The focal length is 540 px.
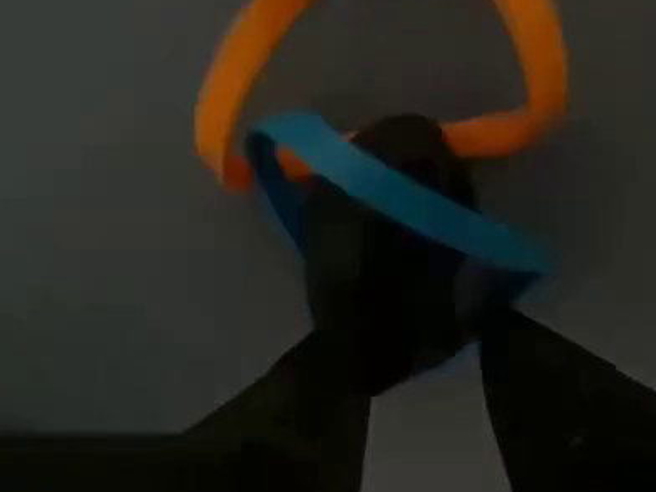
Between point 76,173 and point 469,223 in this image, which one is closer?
point 469,223

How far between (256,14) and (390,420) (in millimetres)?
92

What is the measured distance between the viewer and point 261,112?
0.105 meters

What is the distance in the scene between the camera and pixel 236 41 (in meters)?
0.097

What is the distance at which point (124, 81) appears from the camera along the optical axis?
0.107 metres

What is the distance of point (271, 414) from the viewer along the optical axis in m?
0.064

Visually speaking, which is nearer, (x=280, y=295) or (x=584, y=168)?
(x=584, y=168)

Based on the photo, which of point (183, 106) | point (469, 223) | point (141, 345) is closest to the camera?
point (469, 223)

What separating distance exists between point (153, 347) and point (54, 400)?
33 millimetres

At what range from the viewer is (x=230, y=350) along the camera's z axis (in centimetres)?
12.6

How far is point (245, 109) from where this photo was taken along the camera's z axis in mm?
105

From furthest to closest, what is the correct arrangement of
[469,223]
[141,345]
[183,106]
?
1. [141,345]
2. [183,106]
3. [469,223]

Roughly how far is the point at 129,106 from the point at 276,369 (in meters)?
0.063

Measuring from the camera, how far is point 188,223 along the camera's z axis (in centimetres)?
11.6

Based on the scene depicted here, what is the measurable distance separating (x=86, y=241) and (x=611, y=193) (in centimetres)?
10.9

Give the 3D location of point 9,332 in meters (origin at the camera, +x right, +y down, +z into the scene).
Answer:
(-0.075, 0.020, 0.135)

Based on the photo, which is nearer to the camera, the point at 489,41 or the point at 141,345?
the point at 489,41

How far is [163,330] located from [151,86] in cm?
5.4

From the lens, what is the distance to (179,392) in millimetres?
133

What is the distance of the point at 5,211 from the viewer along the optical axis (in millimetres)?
123

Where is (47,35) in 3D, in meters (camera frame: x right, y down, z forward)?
(-0.053, -0.040, 0.106)

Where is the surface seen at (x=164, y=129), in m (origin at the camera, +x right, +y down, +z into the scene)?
(-0.032, -0.023, 0.109)

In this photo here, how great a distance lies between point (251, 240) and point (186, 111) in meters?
0.028
